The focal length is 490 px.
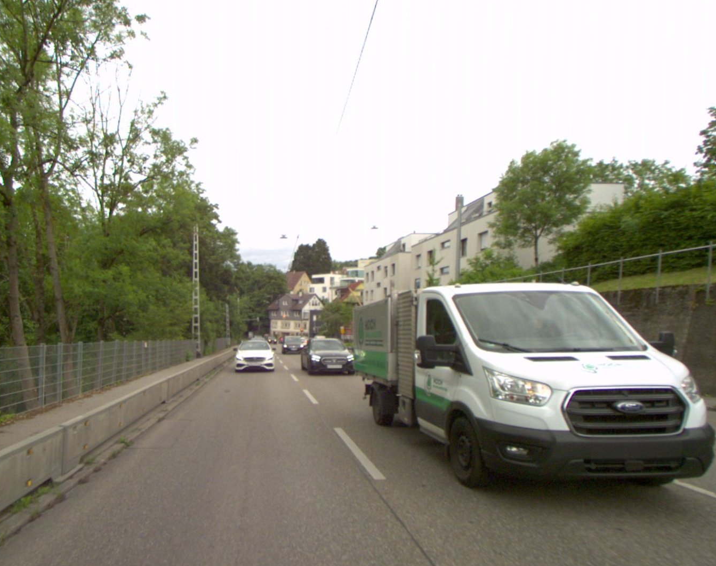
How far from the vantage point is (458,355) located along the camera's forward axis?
20.6ft

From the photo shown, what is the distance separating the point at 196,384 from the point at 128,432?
323 inches

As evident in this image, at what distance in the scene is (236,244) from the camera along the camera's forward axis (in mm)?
41587

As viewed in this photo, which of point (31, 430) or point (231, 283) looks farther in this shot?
point (231, 283)

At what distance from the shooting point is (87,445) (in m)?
5.31

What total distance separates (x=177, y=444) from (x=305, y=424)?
8.71 feet

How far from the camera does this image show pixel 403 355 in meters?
6.28

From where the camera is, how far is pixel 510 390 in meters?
5.35

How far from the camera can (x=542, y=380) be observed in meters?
5.52

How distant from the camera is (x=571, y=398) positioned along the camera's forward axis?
5.33m

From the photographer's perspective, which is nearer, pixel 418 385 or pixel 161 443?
pixel 418 385

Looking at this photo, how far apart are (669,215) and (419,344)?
16.2m

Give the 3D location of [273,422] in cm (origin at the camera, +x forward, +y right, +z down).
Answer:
(917, -168, 272)

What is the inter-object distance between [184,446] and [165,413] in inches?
112

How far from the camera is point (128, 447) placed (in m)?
6.52

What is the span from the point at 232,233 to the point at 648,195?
103ft

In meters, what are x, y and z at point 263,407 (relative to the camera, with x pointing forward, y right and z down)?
(11.08, -2.29, 2.94)

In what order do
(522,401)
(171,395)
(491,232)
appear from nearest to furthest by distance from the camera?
(522,401) → (171,395) → (491,232)

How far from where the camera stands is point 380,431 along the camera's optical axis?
845 centimetres

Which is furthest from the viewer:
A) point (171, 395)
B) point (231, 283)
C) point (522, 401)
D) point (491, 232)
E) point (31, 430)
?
point (231, 283)

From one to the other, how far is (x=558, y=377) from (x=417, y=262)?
49015 millimetres

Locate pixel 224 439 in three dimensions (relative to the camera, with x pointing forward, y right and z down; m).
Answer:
(7.51, -2.21, 2.56)

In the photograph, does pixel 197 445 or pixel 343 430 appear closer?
pixel 197 445
